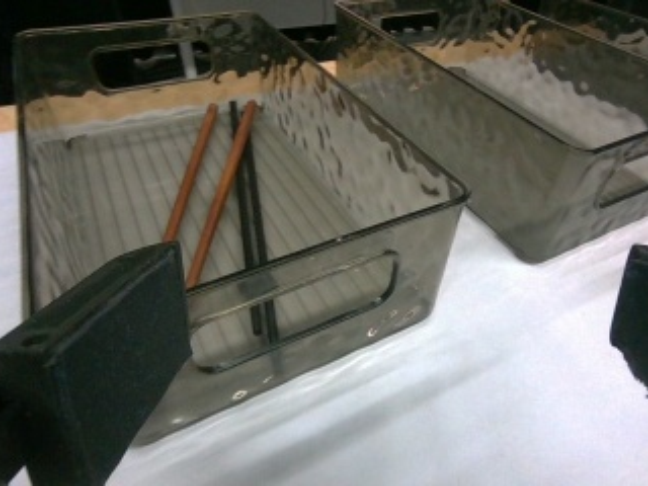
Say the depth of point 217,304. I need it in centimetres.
Roughly 14 centimetres from the viewpoint.

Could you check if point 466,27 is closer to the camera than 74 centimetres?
yes

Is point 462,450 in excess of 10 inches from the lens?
no

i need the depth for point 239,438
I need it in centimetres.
Looks like 18 centimetres.

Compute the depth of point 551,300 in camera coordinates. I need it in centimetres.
About 23 centimetres from the camera.

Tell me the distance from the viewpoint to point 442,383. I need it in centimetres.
Depth: 19 centimetres.

